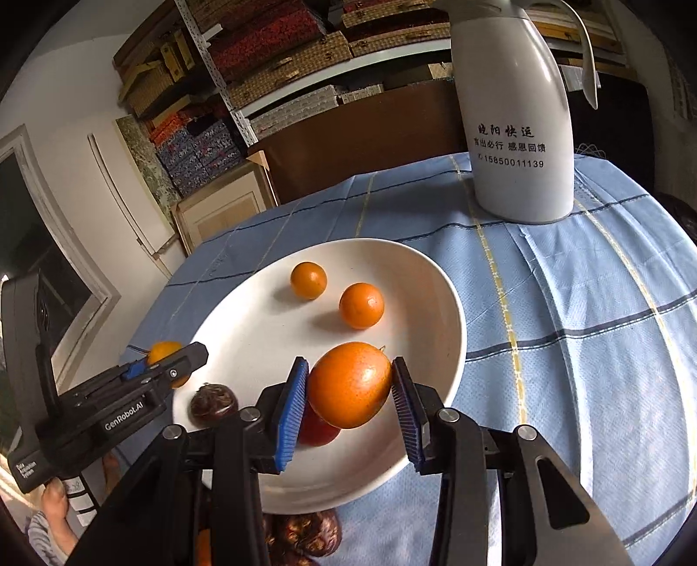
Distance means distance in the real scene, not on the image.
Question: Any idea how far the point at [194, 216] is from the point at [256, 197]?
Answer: approx. 0.410 m

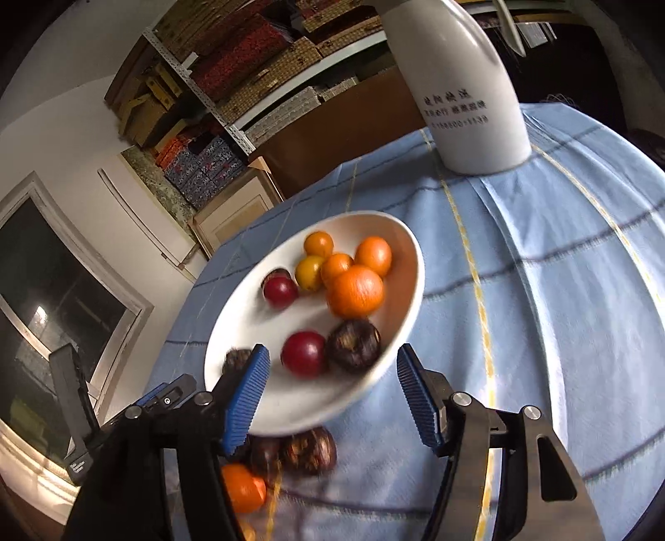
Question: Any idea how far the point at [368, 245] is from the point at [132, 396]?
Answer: approx. 1.324 m

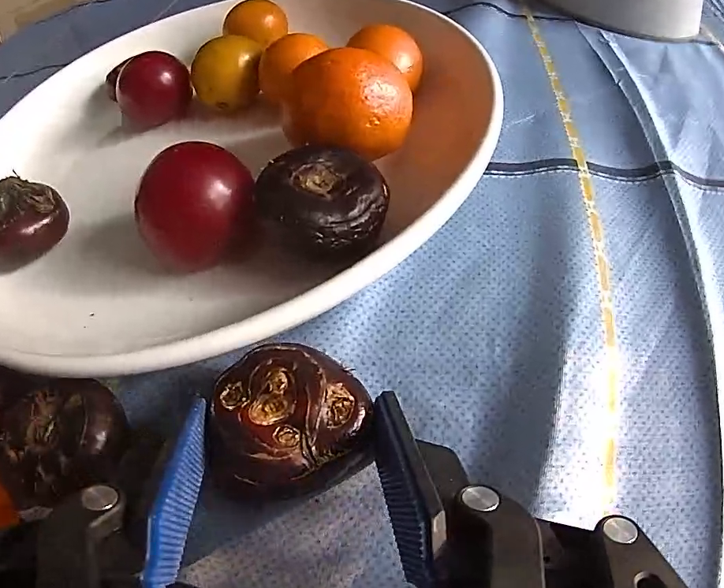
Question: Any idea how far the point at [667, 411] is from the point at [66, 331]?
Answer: approx. 0.193 m

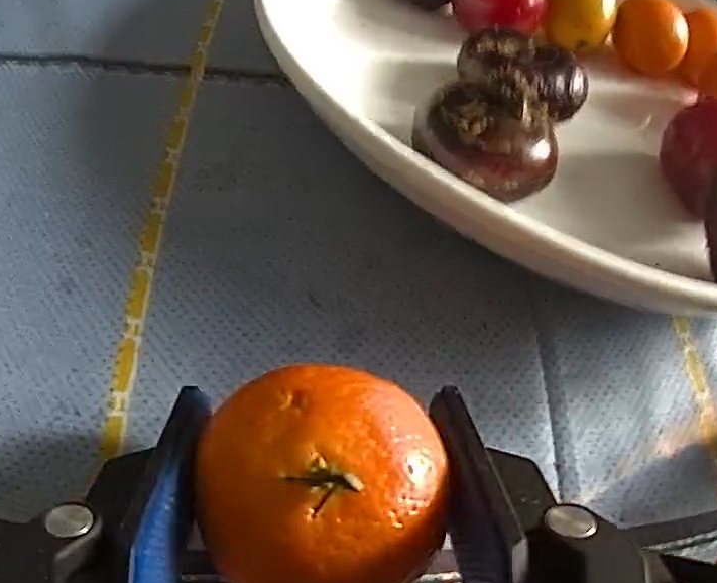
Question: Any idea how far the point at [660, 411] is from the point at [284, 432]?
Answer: approx. 0.116 m

